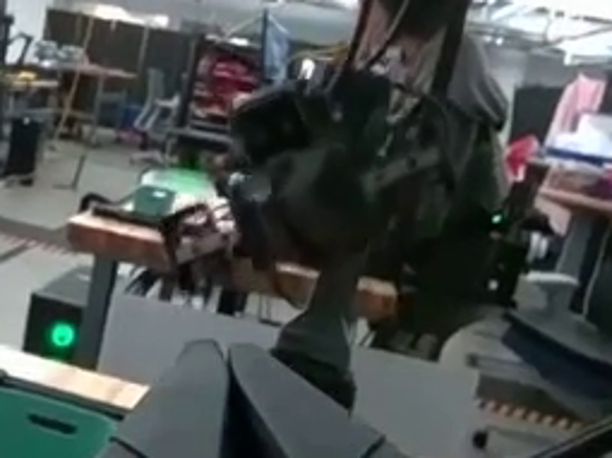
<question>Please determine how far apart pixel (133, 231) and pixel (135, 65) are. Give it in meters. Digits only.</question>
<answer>4.13</answer>
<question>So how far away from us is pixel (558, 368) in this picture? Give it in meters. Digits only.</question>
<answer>2.97</answer>
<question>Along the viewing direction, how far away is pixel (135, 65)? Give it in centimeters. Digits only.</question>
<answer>573</answer>
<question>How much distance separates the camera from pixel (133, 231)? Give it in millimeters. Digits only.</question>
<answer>1888</answer>
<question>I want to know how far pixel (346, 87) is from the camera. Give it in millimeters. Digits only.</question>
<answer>569</answer>
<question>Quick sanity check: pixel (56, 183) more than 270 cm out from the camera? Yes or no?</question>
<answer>Yes.</answer>
